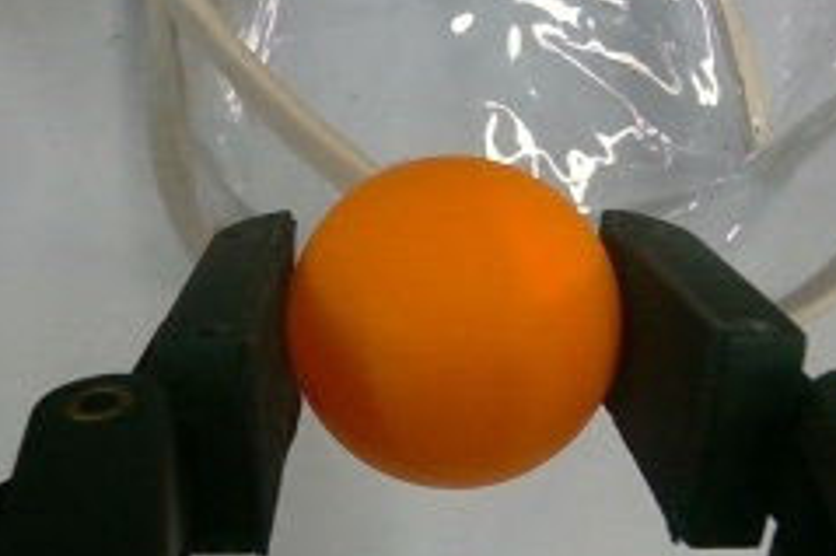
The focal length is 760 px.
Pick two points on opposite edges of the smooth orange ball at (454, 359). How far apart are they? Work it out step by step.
True span ≈ 4.2 cm
Endpoints: (454, 159), (454, 487)
Span in pixels = 487 - 159 = 328 px
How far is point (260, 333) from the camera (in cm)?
8.2
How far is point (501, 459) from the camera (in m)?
0.092
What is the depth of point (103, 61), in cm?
34.1
